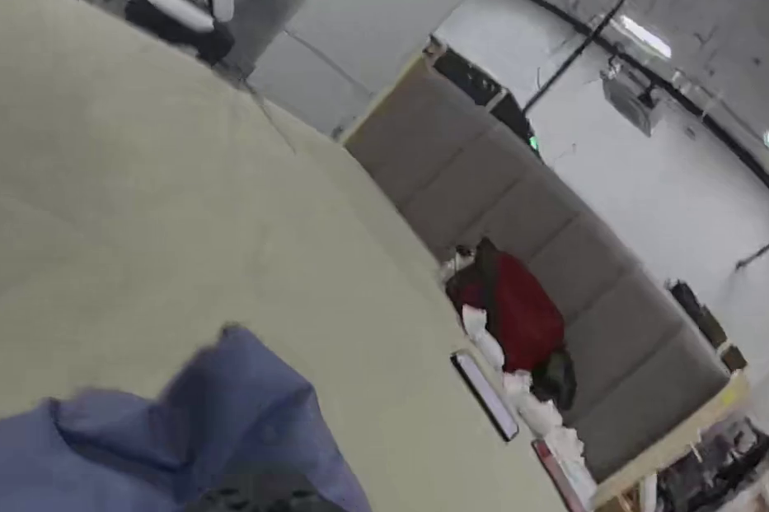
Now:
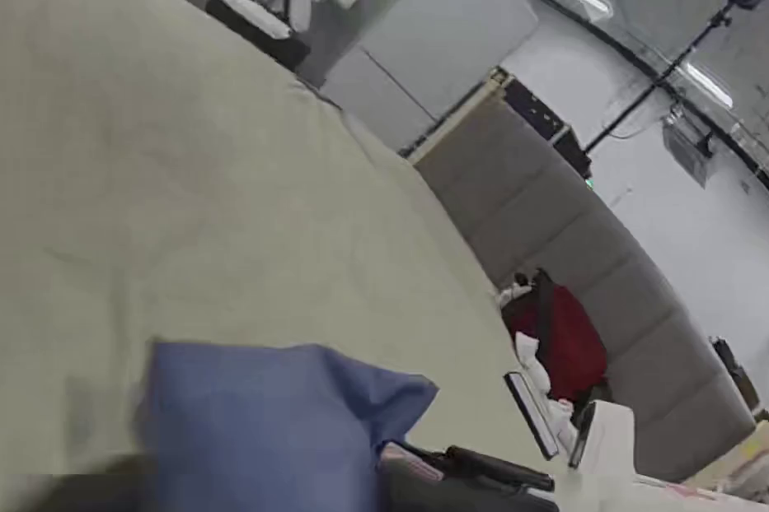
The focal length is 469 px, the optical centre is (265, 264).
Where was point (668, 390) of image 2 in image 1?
[632, 347]
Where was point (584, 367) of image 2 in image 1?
[539, 335]
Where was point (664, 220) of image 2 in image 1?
[613, 174]
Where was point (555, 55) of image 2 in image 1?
[488, 21]
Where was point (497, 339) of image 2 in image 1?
[440, 318]
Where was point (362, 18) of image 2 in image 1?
[287, 2]
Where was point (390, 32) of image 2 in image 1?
[317, 13]
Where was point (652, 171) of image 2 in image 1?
[594, 126]
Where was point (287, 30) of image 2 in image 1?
[211, 21]
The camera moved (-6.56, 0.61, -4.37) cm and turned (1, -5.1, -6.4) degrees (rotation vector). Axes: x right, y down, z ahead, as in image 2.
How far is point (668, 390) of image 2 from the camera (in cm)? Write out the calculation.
Same point in image 1: (632, 347)
Lens distortion: too large to triangulate
Estimated depth ≈ 69.6 cm
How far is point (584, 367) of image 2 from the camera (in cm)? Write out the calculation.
Same point in image 1: (539, 335)
Lens distortion: too large to triangulate
Estimated depth ≈ 78.0 cm
